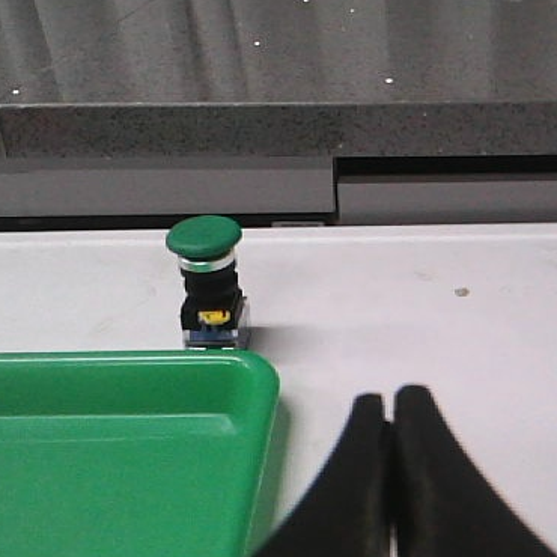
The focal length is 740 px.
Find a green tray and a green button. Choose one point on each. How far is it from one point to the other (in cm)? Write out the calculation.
Green tray: at (83, 485), depth ≈ 33.8 cm
Green button: at (203, 237), depth ≈ 38.5 cm
Gap across the image ≈ 12.0 cm
Depth gap = 38.5 - 33.8 = 4.7 cm
Straight-line distance = sqrt(gap across the image^2 + depth gap^2) = sqrt(12.0^2 + 4.7^2) = 12.9 cm
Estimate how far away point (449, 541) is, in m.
0.073
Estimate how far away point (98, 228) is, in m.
0.563
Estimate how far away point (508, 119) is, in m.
0.508
